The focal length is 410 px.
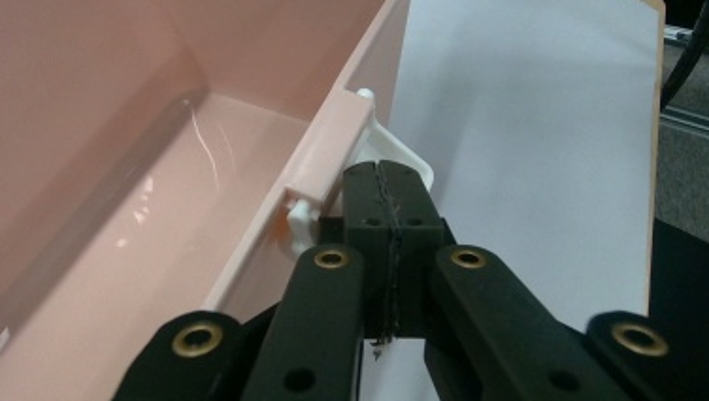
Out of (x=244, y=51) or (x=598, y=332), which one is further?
(x=244, y=51)

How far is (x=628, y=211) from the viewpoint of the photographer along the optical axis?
24.1 cm

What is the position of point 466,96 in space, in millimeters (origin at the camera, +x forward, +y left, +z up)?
(285, -78, 72)

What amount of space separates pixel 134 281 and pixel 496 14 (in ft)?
1.077

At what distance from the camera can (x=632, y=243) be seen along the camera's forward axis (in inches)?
9.03

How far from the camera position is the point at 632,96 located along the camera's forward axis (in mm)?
292

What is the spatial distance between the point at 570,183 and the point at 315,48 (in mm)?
171

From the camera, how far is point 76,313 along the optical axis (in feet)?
0.642

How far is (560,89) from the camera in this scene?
0.293 m

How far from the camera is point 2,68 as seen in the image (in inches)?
6.81

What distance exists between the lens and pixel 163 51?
0.246 meters

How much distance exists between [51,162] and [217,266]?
0.329 feet

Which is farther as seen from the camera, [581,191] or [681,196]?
[681,196]

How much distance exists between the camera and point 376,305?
8.3 cm

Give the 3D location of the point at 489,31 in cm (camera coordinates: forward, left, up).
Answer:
(32.5, -10.7, 13.5)

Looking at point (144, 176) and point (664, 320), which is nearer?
point (144, 176)

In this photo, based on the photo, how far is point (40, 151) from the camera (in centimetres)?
20.0

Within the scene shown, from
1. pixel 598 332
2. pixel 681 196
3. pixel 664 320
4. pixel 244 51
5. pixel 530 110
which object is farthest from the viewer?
pixel 681 196

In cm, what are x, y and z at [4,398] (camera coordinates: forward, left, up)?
(17.5, 15.3, -8.6)

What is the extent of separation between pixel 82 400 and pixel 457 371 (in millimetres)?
183

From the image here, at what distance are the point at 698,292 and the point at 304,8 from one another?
1.179 feet

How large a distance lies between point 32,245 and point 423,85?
0.252m

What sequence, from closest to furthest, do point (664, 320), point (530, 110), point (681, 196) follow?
point (530, 110) < point (664, 320) < point (681, 196)
